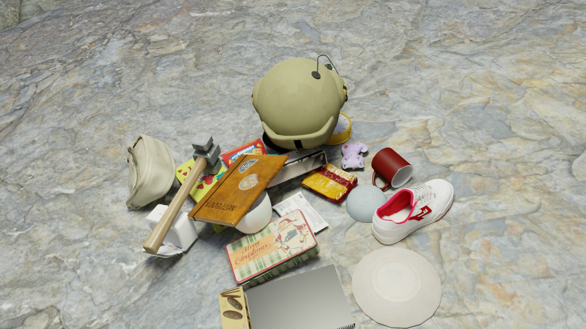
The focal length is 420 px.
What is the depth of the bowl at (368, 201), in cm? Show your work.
Opposite edges: (376, 186), (352, 218)
True span ≈ 9.9 cm
Span in pixels = sqrt((376 - 352)^2 + (218 - 186)^2) = 40 px
Distance = focal length * true span / span in pixels = 420 * 9.9 / 40 = 104.0 cm
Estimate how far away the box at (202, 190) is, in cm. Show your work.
Opposite edges: (182, 164), (226, 228)
True span ≈ 20.9 cm
Span in pixels = sqrt((226 - 182)^2 + (228 - 164)^2) = 78 px
Distance = focal length * true span / span in pixels = 420 * 20.9 / 78 = 112.5 cm
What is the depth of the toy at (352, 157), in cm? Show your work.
Opposite edges: (341, 149), (368, 149)
True span ≈ 7.4 cm
Span in pixels = 368 - 341 = 27 px
Distance = focal length * true span / span in pixels = 420 * 7.4 / 27 = 115.1 cm
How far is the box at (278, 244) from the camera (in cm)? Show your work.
Opposite edges: (231, 270), (310, 228)
True span ≈ 20.8 cm
Span in pixels = sqrt((310 - 231)^2 + (270 - 228)^2) = 89 px
Distance = focal length * true span / span in pixels = 420 * 20.8 / 89 = 98.2 cm
